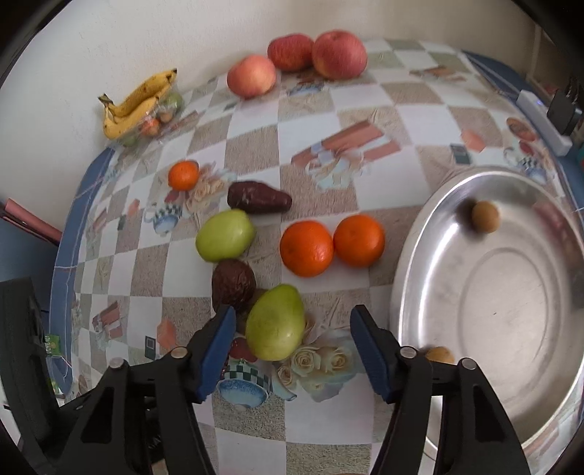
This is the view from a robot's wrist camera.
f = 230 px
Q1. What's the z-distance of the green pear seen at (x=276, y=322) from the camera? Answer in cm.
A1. 13.4

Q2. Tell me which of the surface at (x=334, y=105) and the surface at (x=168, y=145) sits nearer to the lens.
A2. surface at (x=334, y=105)

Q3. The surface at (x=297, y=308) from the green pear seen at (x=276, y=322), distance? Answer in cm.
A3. 1.7

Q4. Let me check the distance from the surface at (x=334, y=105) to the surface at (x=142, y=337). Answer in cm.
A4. 34.1

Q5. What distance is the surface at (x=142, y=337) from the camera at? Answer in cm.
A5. 19.7

